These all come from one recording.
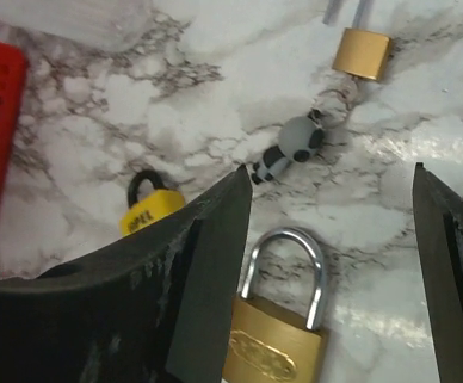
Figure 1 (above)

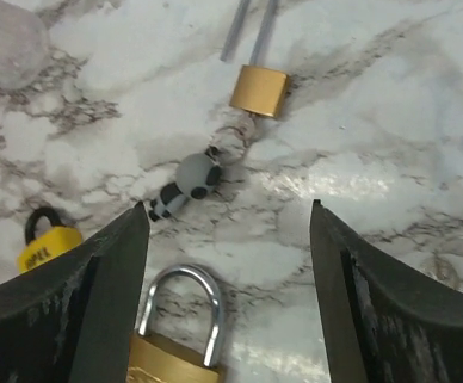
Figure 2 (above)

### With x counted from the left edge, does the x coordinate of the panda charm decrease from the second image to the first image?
No

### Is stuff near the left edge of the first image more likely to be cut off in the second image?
Yes

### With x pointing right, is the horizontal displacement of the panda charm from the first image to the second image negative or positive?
Negative

